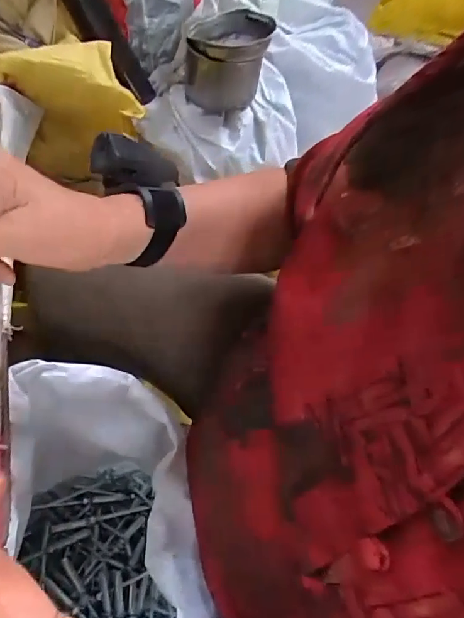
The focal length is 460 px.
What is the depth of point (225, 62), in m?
0.78
